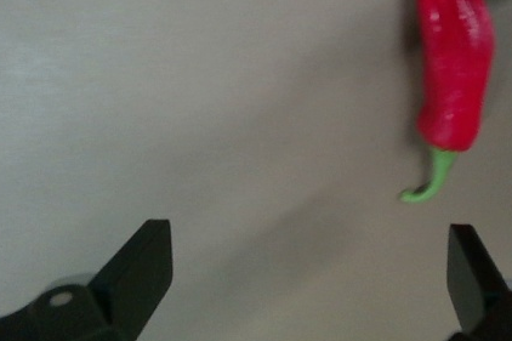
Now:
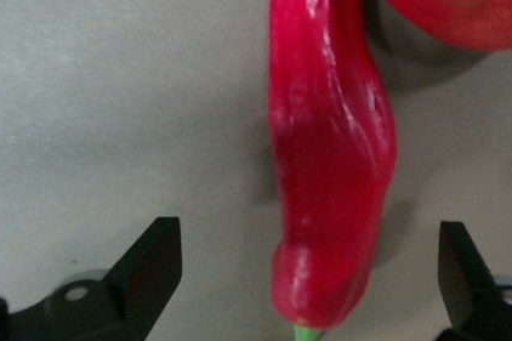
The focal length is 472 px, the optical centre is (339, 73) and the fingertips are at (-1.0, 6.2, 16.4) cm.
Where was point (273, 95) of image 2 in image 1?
[420, 11]
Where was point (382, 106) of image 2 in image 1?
[485, 12]
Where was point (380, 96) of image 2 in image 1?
[483, 6]
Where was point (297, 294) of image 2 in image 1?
[443, 131]
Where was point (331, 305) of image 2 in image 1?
[464, 136]
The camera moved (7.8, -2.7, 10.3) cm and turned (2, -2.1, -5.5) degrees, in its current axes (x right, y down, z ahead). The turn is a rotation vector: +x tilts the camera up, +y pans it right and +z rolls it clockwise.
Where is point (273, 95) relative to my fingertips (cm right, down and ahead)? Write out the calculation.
Match in image 1: (420, 11)
Lens distortion: small
With the camera's turn undone = (420, 11) rotated by (-2, 2.1, 5.5) degrees = (442, 36)
Disparity in x = 442 - 273 = 169 px
Pixels from centre = 442 - 339 = 103 px
Depth = (focal length * move right - pixels from centre * move ahead) / disparity = (472 * 7.8 - 103 * 10.3) / 169 = (3681.6 - 1060.9) / 169 = 2620.7 / 169 = 15.5 cm
Right of the camera = (x - centre x) * depth / focal length = (273 - 339) * 15.5 / 472 = -2.2 cm
Down from the camera = (y - centre y) * depth / focal length = (95 - 73) * 15.5 / 472 = 0.7 cm
Offset = (right, down, depth) - fingertips = (-2.2, 0.7, 15.5) - (-1.0, 6.2, 16.4) = (-1.2, -5.5, -0.9) cm
Between the fingers? no
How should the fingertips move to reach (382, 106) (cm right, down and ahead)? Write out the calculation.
Match in image 1: (485, 12)
Lens distortion: small
With the camera's turn undone = (485, 12) rotated by (-2, 2.1, 5.5) degrees = (508, 43)
Disparity in x = 508 - 382 = 126 px
Pixels from centre = 508 - 339 = 169 px
Depth = (focal length * move right - pixels from centre * move ahead) / disparity = (472 * 7.8 - 169 * 10.3) / 126 = (3681.6 - 1740.7) / 126 = 1940.9 / 126 = 15.4 cm
Right of the camera = (x - centre x) * depth / focal length = (382 - 339) * 15.4 / 472 = 1.4 cm
Down from the camera = (y - centre y) * depth / focal length = (106 - 73) * 15.4 / 472 = 1.1 cm
Offset = (right, down, depth) - fingertips = (1.4, 1.1, 15.4) - (-1.0, 6.2, 16.4) = (2.4, -5.1, -1.0) cm
Between the fingers? no
